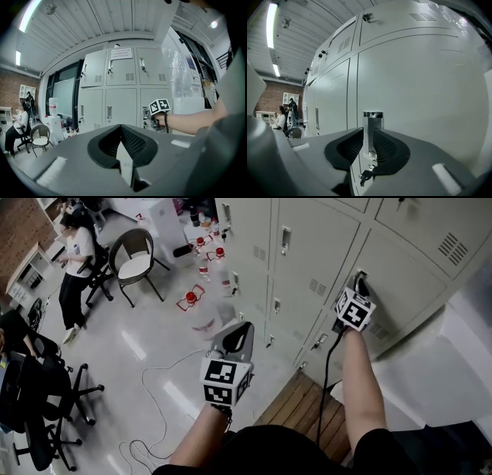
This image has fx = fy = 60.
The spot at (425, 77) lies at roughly 7.3 cm from the camera.
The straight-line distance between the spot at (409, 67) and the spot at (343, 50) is 22.9 cm.
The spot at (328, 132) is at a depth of 18.3 cm.
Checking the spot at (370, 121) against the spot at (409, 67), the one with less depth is the spot at (409, 67).
